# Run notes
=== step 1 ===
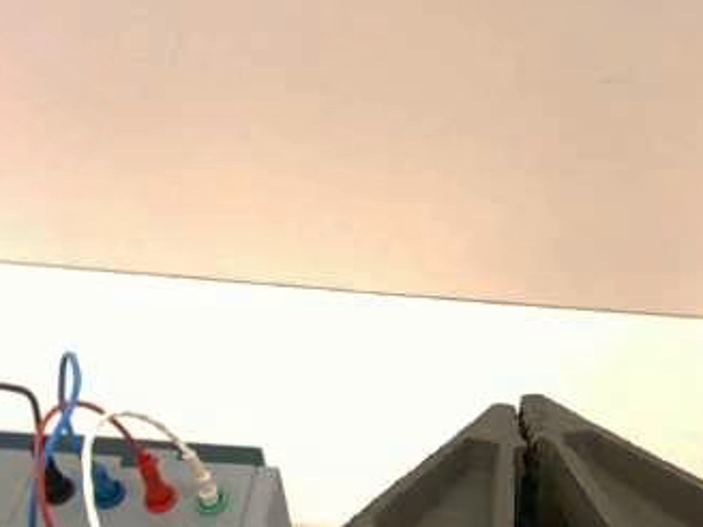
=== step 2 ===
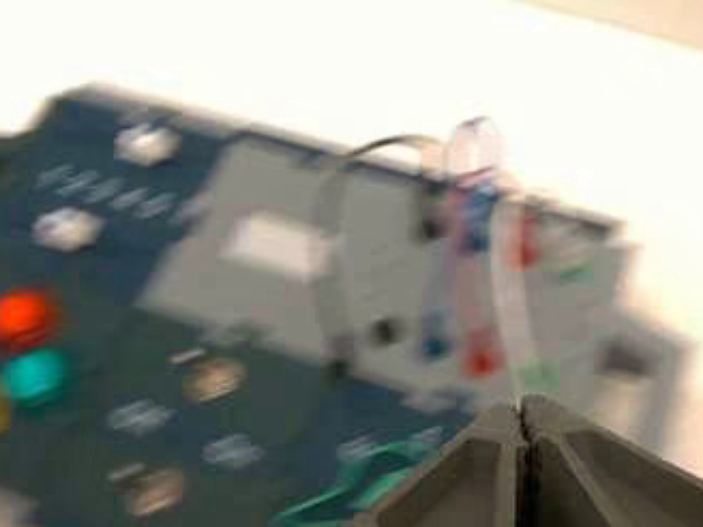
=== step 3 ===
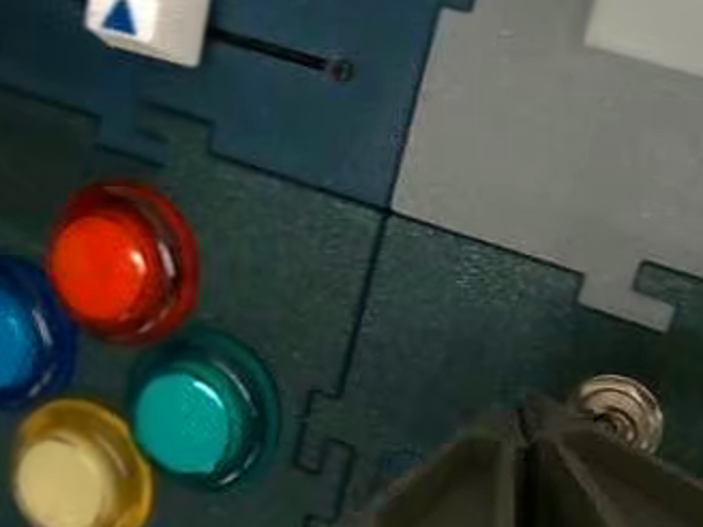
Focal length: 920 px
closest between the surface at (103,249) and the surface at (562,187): the surface at (562,187)
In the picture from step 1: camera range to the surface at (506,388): 540 mm
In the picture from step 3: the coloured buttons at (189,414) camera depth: 178 mm
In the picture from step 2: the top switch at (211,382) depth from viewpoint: 414 mm
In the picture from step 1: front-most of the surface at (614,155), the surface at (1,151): the surface at (614,155)
